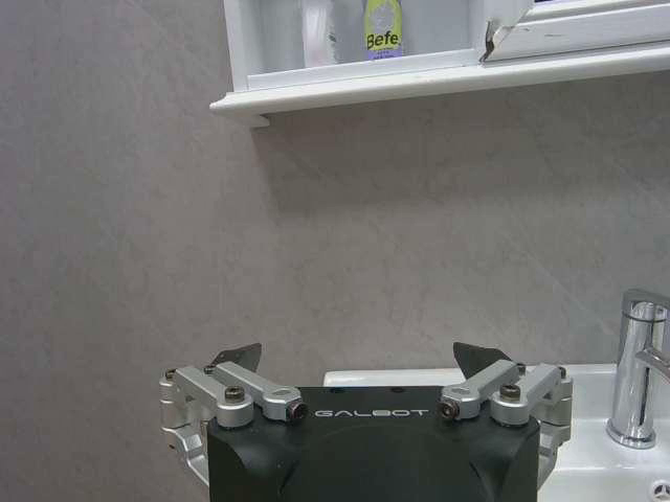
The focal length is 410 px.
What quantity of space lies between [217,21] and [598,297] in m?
0.641

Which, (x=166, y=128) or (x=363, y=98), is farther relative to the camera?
(x=166, y=128)

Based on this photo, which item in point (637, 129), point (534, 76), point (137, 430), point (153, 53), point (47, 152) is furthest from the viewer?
point (137, 430)

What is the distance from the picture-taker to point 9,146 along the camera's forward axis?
0.629 meters

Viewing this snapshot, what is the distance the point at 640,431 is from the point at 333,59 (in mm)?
582

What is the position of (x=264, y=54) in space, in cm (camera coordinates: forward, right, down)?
(52.9, -9.3, -26.1)

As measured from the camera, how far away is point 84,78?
59.5 cm

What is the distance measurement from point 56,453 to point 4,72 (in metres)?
0.634

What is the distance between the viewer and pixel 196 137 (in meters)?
0.587

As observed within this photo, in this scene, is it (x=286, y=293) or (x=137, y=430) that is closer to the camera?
(x=286, y=293)

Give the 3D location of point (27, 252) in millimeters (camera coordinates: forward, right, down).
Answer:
(656, -499, -5)

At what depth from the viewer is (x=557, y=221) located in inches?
21.30

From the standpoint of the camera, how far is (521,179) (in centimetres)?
53.8

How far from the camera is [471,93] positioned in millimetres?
526

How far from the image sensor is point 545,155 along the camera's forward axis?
528 millimetres

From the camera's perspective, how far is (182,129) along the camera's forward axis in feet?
1.928

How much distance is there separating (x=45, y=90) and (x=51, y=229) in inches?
8.24

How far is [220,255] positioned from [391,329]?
0.276 meters

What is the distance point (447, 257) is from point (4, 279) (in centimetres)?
71.0

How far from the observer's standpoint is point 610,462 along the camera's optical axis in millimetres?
477

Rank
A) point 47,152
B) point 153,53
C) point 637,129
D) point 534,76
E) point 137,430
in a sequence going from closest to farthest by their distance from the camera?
point 534,76 < point 637,129 < point 153,53 < point 47,152 < point 137,430

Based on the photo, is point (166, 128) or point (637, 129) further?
point (166, 128)

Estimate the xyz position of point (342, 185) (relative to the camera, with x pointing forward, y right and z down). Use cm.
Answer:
(57.0, 0.9, -9.8)
